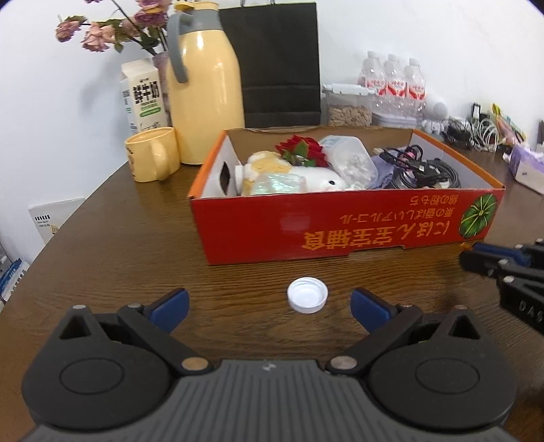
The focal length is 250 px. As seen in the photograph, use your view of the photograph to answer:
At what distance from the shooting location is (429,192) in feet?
0.618

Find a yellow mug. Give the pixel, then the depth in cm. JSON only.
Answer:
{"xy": [153, 157], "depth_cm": 36.0}

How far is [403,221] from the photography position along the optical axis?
207 millimetres

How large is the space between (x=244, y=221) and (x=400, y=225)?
0.139 meters

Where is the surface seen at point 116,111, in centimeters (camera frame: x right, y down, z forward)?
(-46.6, -35.4, 60.9)

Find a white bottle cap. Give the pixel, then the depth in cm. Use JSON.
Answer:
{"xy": [307, 295], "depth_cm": 18.7}

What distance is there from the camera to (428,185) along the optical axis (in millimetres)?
232

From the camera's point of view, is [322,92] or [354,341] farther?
[322,92]

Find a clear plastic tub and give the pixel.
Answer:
[353, 159]

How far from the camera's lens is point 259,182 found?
0.229 m

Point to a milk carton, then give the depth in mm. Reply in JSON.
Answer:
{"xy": [142, 95], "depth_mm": 439}

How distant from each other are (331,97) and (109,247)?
512 millimetres

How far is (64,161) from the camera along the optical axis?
2.242 feet

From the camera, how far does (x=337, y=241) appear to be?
0.716 ft

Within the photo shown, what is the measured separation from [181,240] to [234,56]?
35.0 cm

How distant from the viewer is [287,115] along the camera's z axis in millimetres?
535

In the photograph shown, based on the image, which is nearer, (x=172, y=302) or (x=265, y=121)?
(x=172, y=302)

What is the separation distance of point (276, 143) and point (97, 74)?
0.648 metres

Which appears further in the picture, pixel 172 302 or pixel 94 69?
pixel 94 69

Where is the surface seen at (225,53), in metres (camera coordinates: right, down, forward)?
(-0.079, -0.307, 0.366)

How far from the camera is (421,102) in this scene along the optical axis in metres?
0.550

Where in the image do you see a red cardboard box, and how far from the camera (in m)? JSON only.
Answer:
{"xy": [340, 224], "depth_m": 0.205}

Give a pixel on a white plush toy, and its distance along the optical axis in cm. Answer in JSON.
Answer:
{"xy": [323, 179], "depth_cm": 26.6}
